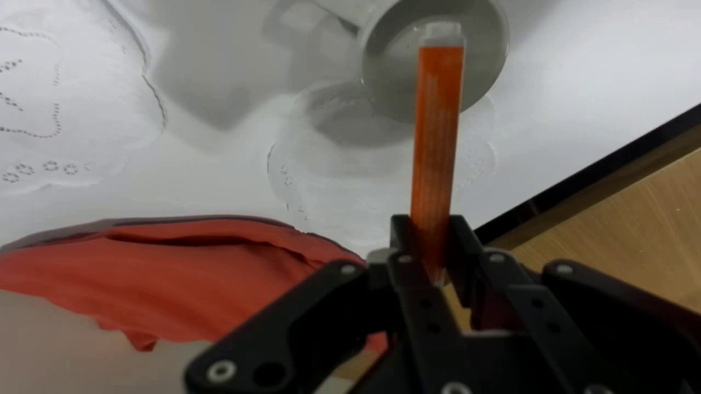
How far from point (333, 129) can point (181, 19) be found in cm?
15.6

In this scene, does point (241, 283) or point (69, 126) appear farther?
point (241, 283)

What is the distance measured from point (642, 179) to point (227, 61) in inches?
19.60

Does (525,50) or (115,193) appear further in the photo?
(115,193)

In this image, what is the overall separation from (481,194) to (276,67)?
283 mm

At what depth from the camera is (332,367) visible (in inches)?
4.54

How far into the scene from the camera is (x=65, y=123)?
13.77 inches

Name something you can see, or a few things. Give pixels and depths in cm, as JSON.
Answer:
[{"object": "orange marker", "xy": [437, 132], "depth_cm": 14.6}]

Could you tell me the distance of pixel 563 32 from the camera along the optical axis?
34.6cm

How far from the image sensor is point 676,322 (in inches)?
3.83

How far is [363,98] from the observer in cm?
36.7

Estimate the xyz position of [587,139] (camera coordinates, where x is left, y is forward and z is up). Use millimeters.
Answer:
(-256, 441, 65)

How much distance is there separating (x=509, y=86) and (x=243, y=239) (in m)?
0.337

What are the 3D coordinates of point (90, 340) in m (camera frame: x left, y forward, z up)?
(0.368, 0.563, -0.199)

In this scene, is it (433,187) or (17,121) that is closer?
(433,187)

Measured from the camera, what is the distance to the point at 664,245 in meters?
0.614

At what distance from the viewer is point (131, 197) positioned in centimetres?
43.1

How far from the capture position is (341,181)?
1.449 feet
